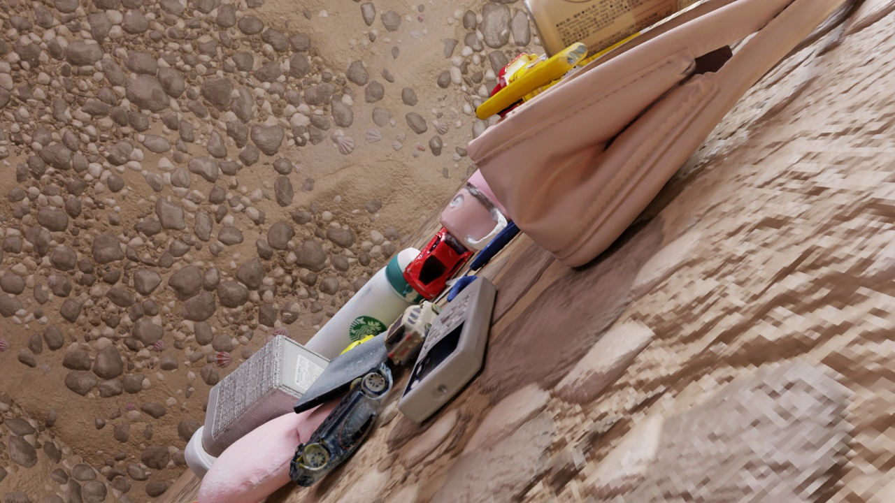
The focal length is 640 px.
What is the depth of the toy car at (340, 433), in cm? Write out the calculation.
Opposite edges: (391, 372), (297, 484)
Real size ~ 10.8 cm
Size in pixels = sqrt((391 - 297)**2 + (484 - 372)**2) = 146 px
Depth = focal length * real size / size in pixels = 640 * 10.8 / 146 = 47.3 cm
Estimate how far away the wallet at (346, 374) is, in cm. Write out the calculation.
Opposite edges: (294, 408), (384, 342)
Real size ~ 10.3 cm
Size in pixels = sqrt((384 - 294)**2 + (408 - 342)**2) = 112 px
Depth = focal length * real size / size in pixels = 640 * 10.3 / 112 = 58.9 cm
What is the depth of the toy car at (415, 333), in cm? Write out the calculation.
Opposite edges: (426, 301), (394, 364)
Real size ~ 6.1 cm
Size in pixels = sqrt((426 - 394)**2 + (364 - 301)**2) = 71 px
Depth = focal length * real size / size in pixels = 640 * 6.1 / 71 = 55.0 cm
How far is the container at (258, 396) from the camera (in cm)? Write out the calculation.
Opposite edges: (204, 450), (321, 355)
Real size ~ 15.8 cm
Size in pixels = sqrt((321 - 204)**2 + (450 - 355)**2) = 151 px
Depth = focal length * real size / size in pixels = 640 * 15.8 / 151 = 67.0 cm
